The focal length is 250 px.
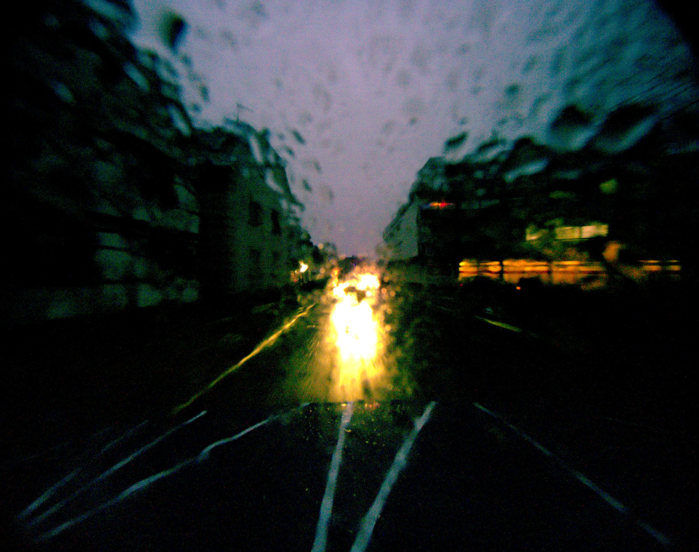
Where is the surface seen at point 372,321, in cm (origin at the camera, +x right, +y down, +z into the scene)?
(80, 162, 926)

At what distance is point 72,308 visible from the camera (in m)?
5.14

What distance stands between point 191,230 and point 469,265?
23699 millimetres

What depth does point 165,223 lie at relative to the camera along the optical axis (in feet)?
24.2

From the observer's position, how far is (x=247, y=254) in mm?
11677

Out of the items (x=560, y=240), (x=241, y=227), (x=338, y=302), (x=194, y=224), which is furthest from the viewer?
(x=560, y=240)

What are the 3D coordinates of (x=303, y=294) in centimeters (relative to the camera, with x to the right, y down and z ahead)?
(-442, 150, 2297)

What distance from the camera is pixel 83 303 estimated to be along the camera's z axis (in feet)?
17.5

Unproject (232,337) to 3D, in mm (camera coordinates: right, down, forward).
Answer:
(-3354, 1655, 6949)

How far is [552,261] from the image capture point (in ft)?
72.7

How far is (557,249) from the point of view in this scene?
67.9 ft

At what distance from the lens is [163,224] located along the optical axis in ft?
24.0

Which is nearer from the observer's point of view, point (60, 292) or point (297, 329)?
point (60, 292)

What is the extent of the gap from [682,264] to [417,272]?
65.2 ft

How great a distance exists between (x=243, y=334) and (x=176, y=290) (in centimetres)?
273

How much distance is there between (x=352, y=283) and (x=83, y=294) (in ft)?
45.7

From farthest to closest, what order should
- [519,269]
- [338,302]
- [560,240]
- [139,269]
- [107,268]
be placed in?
[519,269], [560,240], [338,302], [139,269], [107,268]

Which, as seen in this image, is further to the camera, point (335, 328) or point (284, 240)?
point (284, 240)

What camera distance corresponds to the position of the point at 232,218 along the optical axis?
10452 millimetres

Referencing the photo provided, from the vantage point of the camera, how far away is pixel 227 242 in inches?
400

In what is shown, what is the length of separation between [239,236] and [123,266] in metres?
5.08

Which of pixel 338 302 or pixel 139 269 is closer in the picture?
pixel 139 269

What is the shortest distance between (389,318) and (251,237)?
773 cm
